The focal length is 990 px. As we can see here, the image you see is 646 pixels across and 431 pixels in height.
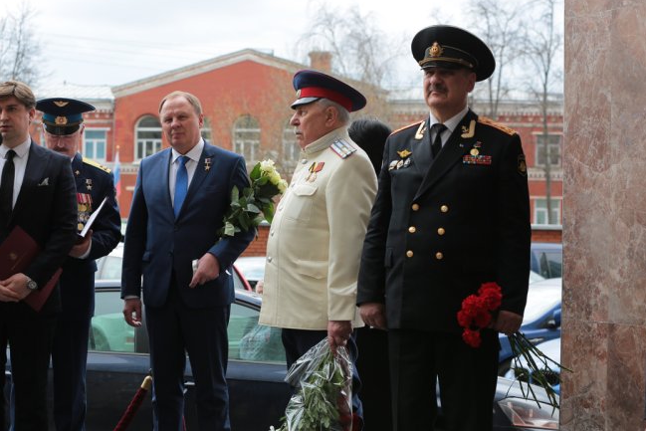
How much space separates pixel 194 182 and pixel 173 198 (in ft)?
0.51

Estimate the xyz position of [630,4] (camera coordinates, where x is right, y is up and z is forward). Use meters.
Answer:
(1.47, 1.01, 4.78)

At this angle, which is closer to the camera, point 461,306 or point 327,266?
point 461,306

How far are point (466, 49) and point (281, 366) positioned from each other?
9.02 feet

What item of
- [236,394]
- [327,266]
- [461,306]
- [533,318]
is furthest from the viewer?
[533,318]

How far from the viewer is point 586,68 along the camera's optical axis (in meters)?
4.93

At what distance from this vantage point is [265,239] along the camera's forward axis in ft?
98.4

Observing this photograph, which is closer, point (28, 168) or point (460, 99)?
point (460, 99)

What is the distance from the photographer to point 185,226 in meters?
5.72

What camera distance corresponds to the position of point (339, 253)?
15.9ft

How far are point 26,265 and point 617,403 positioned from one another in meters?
3.09

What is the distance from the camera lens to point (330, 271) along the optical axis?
4820mm

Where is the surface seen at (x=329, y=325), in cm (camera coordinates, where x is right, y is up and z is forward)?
(3, -53, 478)

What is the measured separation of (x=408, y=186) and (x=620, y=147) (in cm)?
113

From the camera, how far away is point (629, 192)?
4.73 metres

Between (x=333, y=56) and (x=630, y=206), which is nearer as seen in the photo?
(x=630, y=206)

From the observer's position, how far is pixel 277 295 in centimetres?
507

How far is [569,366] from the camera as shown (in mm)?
4969

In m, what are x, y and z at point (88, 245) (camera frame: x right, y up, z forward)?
(-1.39, -0.18, 5.86)

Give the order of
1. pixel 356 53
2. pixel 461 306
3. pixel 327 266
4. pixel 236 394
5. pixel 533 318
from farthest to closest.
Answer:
pixel 356 53 → pixel 533 318 → pixel 236 394 → pixel 327 266 → pixel 461 306

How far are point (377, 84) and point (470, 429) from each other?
32.6m

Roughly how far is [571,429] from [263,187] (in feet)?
7.15

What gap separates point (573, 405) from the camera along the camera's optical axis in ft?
16.1
